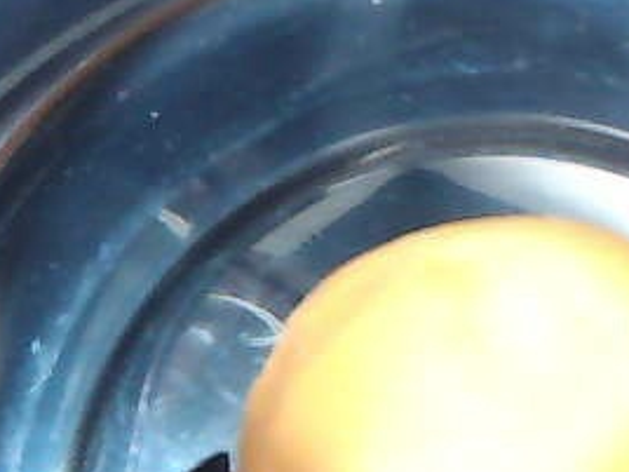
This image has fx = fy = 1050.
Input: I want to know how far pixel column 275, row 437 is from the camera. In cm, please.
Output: ~9.7 cm.
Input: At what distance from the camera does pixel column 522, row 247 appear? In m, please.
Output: ~0.099 m.
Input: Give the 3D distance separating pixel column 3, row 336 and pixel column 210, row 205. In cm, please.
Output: ~3.5 cm.
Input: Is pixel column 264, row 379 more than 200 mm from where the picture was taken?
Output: No.
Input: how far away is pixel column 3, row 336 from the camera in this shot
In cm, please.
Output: ~16.1 cm.
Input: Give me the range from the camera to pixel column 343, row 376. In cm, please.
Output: ~9.4 cm.
